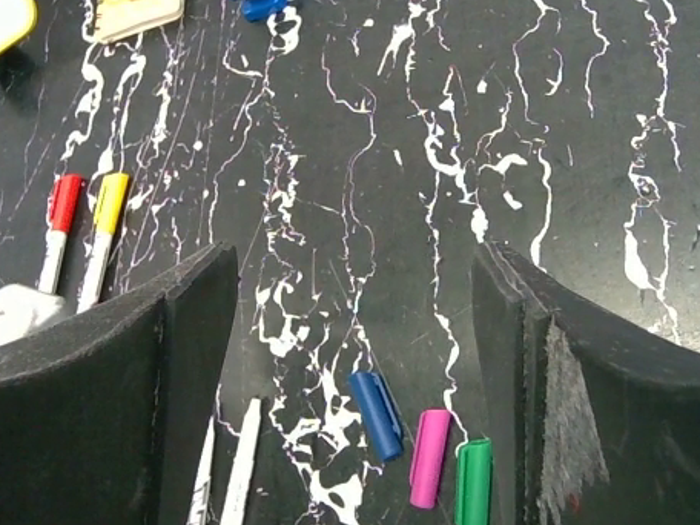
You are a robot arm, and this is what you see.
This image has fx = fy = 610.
Q1. If a curtain were drawn across the photo starting from the left edge, would the yellow cap located at column 103, row 214 be hidden before the centre is? Return JSON.
A1. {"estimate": "yes"}

Q2. As a diptych made by cutting this image in two, which panel omits the yellow cap located at column 103, row 214, left or right? Return JSON.
A2. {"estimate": "right"}

